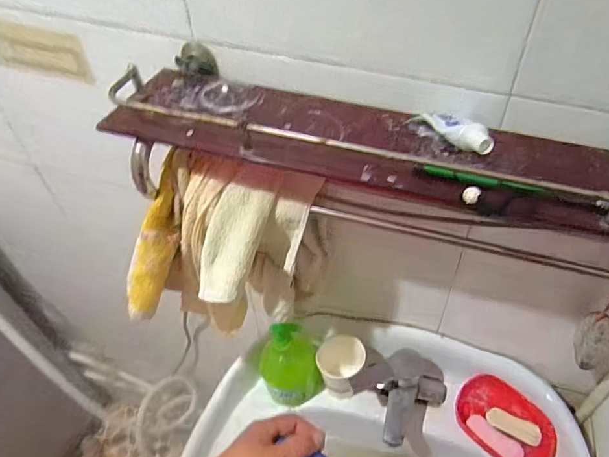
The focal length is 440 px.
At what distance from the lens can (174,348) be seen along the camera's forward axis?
1.263m

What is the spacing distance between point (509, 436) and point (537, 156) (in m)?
0.472

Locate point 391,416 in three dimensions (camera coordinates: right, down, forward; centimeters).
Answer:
(12.7, 27.1, 63.0)

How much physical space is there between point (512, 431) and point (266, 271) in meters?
0.443

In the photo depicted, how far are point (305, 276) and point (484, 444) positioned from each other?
0.366 m

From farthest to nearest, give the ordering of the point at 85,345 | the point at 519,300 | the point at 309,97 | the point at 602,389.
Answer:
the point at 85,345 > the point at 519,300 > the point at 602,389 > the point at 309,97

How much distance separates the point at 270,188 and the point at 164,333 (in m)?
0.925

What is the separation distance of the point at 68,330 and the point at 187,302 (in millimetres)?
767

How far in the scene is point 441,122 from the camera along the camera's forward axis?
16.05 inches

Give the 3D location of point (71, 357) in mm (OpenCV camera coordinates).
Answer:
(-593, 331, 1258)

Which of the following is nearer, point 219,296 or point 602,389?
point 219,296

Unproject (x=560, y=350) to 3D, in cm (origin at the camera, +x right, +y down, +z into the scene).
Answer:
(42.9, 20.5, 68.6)

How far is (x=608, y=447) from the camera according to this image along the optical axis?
1.971ft

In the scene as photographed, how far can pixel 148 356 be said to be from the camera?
126.7 cm

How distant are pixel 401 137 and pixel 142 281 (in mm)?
308

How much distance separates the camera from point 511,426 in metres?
0.638

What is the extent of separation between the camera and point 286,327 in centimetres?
63.9

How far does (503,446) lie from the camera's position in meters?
0.625

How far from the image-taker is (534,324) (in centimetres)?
72.6

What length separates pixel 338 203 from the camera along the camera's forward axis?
0.482 metres

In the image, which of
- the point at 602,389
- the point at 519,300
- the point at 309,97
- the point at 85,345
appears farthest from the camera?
the point at 85,345

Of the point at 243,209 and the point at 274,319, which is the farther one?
the point at 274,319
